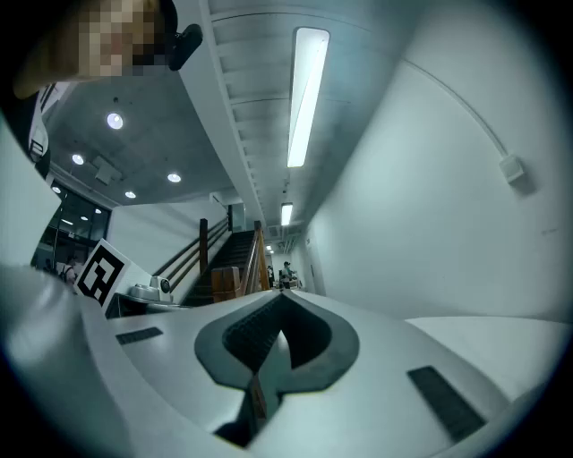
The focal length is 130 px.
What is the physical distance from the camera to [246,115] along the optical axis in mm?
1031

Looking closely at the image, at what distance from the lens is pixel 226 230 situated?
4.63m

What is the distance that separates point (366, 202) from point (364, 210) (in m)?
0.09

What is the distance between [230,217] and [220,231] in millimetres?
1201

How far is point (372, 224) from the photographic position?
3.622 ft

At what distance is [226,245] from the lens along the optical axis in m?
4.07

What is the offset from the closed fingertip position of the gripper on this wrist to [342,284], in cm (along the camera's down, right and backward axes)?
(81.2, 82.7, -174.1)

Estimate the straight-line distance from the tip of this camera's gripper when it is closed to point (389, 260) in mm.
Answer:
1185

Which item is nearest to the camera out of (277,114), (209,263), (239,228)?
(277,114)

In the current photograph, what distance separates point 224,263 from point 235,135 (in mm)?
3024

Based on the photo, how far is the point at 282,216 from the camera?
2.67 m

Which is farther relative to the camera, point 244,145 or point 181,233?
point 181,233

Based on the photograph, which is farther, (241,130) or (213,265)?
(213,265)

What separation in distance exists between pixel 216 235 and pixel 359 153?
153.00 inches

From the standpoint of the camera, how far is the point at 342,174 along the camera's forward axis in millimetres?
1442

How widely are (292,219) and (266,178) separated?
179.9 cm

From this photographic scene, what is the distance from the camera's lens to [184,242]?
2233 mm

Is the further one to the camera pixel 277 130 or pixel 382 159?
pixel 277 130

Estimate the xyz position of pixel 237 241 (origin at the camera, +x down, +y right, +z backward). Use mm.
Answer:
(503, -1653, -4348)

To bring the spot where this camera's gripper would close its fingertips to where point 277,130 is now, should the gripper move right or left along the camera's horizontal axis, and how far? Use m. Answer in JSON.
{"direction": "left", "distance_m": 0.091}

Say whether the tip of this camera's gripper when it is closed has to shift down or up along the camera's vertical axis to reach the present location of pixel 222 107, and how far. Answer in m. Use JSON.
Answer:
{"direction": "up", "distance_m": 0.938}

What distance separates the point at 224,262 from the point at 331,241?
270.3cm

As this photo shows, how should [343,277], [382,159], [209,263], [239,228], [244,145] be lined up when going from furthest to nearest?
[239,228]
[209,263]
[343,277]
[244,145]
[382,159]

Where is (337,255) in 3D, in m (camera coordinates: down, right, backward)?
(0.425, 0.740, -1.927)

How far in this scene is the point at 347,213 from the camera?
4.894 ft

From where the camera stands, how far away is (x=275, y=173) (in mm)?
1947

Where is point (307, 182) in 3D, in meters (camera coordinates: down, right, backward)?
(-0.762, 0.349, -2.264)
